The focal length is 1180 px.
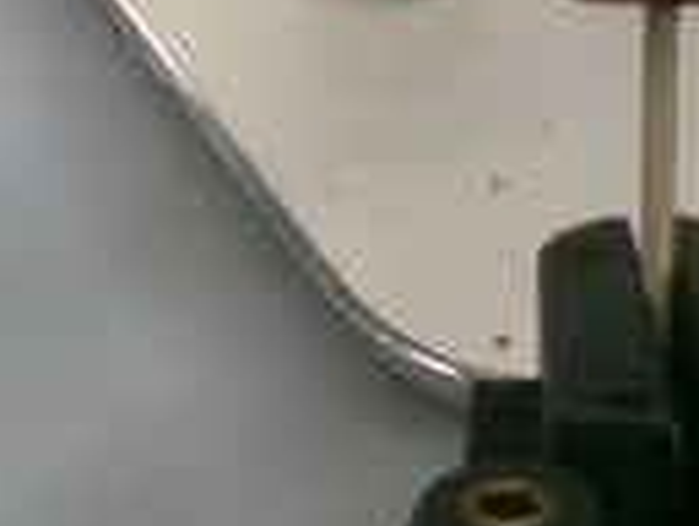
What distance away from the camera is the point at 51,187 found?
17.1cm

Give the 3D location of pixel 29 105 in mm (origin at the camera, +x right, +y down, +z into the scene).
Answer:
(-46, -23, 181)

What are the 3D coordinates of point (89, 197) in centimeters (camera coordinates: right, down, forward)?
(-3.5, -0.9, 17.0)

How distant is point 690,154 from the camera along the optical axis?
0.582 ft

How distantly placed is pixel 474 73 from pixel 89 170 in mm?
60

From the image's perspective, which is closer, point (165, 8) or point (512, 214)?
point (512, 214)

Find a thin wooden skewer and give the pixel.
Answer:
(658, 143)

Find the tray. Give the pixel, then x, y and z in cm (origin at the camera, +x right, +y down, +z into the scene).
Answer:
(398, 138), at (0.8, -1.9, 17.7)

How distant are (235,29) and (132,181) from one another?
0.03 m

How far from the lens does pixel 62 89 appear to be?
18.4cm

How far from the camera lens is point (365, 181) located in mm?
171

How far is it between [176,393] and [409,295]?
0.03 metres

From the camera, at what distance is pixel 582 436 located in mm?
74

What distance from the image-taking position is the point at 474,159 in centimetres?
17.4

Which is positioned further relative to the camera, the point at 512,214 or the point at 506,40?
the point at 506,40

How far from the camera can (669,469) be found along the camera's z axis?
2.89 inches

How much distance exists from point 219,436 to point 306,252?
0.083 feet

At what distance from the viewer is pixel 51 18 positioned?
19.3cm
